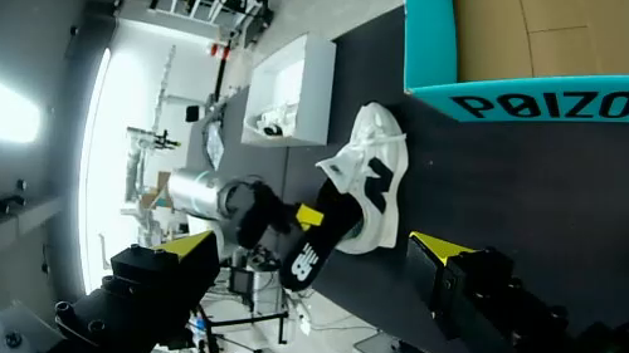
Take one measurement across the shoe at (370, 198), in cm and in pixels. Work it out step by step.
Physical size ≈ 24.7 cm
Edge pixels: (354, 120), (380, 246)
Size in the image = sqrt((380 - 354)^2 + (246 - 120)^2) = 129 px
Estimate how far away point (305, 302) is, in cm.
186.4
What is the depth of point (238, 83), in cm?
416.9
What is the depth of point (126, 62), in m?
3.899
